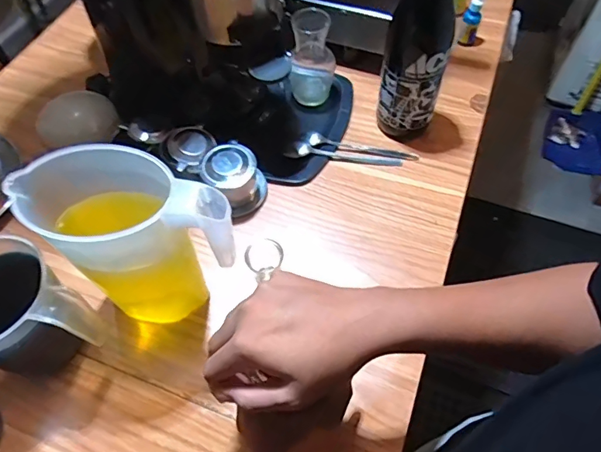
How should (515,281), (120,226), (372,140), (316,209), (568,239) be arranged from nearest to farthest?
(515,281)
(120,226)
(316,209)
(372,140)
(568,239)

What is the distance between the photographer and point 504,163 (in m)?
1.725

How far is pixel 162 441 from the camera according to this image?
0.470 meters

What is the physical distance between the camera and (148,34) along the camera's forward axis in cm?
62.5

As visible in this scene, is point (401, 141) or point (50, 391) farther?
point (401, 141)

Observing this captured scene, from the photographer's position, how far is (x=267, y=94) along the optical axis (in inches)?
28.26

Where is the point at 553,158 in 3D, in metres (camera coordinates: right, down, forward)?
(0.999, -0.267, 1.804)

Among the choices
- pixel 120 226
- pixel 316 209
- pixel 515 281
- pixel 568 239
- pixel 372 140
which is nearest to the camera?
pixel 515 281

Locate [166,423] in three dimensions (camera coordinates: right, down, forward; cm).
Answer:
(-14.1, 20.8, 48.0)

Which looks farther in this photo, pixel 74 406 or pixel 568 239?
pixel 568 239

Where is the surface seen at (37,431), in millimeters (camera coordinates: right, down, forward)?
(-277, 215, 480)

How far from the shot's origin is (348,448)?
0.465 m

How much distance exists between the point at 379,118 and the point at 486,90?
0.190 metres

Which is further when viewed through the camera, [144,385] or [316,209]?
[316,209]

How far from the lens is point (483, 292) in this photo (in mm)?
372

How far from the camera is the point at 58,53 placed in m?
0.807

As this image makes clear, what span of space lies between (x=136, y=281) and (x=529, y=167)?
5.525 ft

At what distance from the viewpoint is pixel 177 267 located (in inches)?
18.98

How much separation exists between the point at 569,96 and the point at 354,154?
63.79 inches

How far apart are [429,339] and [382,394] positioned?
18.6 centimetres

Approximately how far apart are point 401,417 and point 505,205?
1445 millimetres

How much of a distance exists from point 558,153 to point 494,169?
321mm

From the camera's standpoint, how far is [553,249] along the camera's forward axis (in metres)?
1.647
